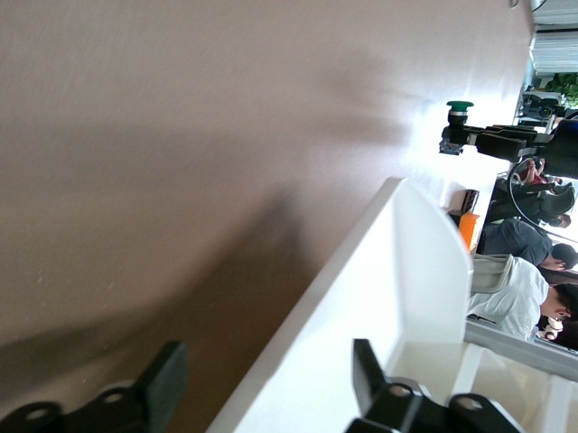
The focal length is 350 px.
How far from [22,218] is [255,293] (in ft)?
0.561

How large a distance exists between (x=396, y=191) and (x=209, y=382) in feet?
0.647

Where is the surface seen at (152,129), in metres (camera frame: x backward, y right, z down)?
(-0.175, -0.070, -0.046)

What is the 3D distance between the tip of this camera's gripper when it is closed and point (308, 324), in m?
0.026

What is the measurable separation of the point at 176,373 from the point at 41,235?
82 millimetres

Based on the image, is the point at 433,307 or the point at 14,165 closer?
the point at 14,165

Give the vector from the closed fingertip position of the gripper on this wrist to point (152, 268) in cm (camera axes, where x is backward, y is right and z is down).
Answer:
(-3.1, -6.8, -3.5)

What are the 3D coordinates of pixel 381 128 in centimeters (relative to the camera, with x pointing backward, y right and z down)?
(-39.2, 10.1, -10.3)

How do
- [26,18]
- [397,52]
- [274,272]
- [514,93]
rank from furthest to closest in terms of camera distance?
[514,93] → [397,52] → [274,272] → [26,18]

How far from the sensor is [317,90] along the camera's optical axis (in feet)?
0.911

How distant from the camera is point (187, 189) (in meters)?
0.202

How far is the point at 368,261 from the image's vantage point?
0.260 meters

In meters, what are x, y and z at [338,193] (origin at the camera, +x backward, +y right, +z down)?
(-0.348, 0.046, -0.027)

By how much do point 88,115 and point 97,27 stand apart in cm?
3.6

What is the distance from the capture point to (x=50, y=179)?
5.69 inches

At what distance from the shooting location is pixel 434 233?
286 millimetres

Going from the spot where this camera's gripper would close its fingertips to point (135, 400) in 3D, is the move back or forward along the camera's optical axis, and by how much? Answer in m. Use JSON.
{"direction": "back", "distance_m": 0.056}

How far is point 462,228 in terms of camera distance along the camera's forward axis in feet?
2.557

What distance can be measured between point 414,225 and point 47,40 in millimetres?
254

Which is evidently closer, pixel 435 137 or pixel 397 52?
pixel 397 52

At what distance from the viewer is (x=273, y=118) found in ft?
0.803

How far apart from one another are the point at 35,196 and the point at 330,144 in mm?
228

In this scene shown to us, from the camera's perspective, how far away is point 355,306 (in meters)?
0.259

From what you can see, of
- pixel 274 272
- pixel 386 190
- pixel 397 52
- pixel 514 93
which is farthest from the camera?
pixel 514 93

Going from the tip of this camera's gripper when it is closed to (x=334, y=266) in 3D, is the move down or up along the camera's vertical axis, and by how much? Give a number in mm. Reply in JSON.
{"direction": "up", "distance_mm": 36}

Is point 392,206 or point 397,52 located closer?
point 392,206

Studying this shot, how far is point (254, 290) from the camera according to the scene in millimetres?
277
